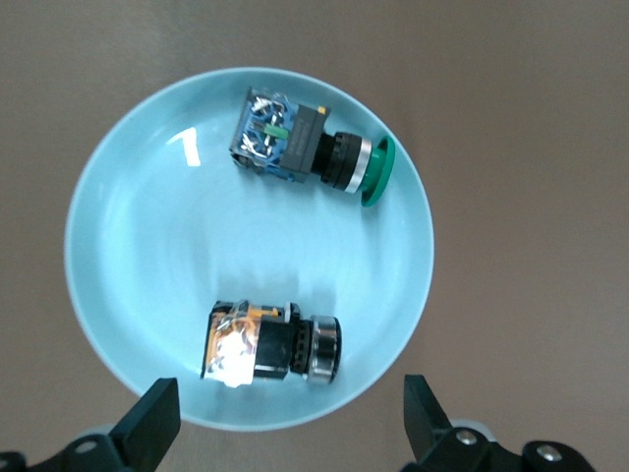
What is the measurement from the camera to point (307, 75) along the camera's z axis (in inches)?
8.30

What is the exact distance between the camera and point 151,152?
194mm

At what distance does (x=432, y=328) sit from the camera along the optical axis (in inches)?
9.08

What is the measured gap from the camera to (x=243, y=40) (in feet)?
0.669

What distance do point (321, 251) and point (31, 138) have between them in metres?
0.157

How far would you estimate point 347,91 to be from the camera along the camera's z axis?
0.215 meters

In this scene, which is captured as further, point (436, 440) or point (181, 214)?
point (181, 214)

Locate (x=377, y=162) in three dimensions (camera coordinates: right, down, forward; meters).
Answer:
(0.030, -0.039, 0.191)

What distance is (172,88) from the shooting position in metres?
0.180

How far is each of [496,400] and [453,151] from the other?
0.522 feet

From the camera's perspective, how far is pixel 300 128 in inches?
7.12

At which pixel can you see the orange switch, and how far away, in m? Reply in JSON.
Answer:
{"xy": [273, 342], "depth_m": 0.185}

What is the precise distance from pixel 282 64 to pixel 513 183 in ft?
0.514

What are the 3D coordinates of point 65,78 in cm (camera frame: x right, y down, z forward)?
(-12.6, -8.1, 18.9)

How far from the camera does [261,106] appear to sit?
0.592 ft

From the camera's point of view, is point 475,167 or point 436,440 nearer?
point 436,440

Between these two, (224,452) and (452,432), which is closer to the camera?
(452,432)

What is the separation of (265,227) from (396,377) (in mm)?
118
